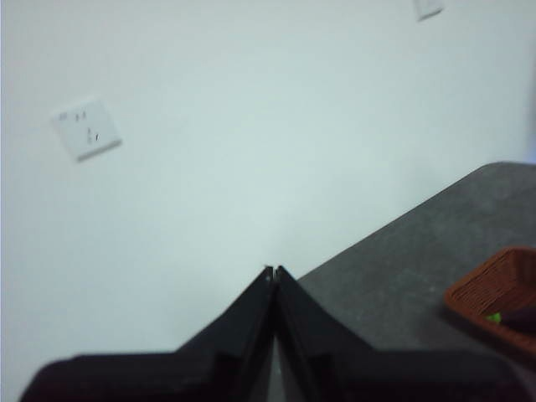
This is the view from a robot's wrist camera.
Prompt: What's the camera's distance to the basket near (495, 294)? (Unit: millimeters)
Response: Close to 664 mm.

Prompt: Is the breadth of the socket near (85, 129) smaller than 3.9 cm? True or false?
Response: false

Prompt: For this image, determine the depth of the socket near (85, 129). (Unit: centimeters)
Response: Approximately 70.2 cm.

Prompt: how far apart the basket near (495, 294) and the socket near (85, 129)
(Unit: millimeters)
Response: Around 789 mm, point to point.

